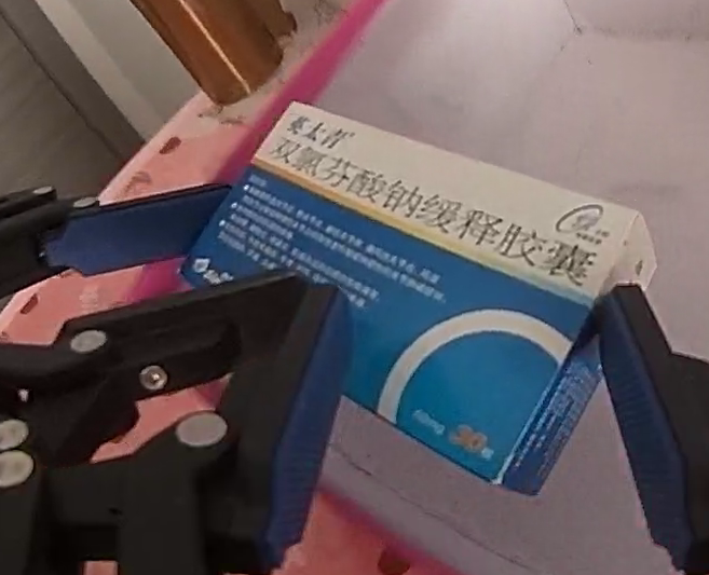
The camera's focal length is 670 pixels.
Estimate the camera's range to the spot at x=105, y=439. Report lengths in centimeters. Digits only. 11.1
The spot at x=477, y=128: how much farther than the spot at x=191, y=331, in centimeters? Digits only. 15.0
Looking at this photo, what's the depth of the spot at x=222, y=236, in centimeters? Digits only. 17.5
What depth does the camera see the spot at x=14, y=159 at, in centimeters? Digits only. 129.7
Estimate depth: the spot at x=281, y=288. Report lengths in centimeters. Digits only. 13.5
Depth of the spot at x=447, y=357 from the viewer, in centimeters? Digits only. 12.5
